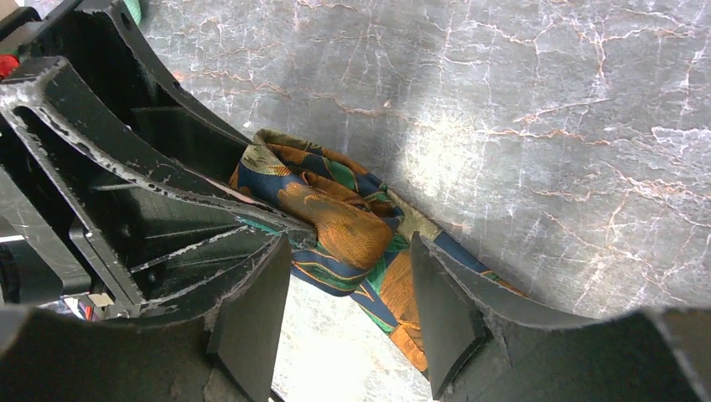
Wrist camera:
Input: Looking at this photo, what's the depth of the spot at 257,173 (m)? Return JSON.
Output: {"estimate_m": 0.158}
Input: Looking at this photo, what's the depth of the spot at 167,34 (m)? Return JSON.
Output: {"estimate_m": 0.284}
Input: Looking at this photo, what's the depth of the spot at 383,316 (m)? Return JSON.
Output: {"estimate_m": 0.197}
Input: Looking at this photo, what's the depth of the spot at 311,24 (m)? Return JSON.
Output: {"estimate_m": 0.218}
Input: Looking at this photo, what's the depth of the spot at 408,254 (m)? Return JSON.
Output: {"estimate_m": 0.188}
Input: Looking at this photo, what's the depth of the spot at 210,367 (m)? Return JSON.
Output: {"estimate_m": 0.066}
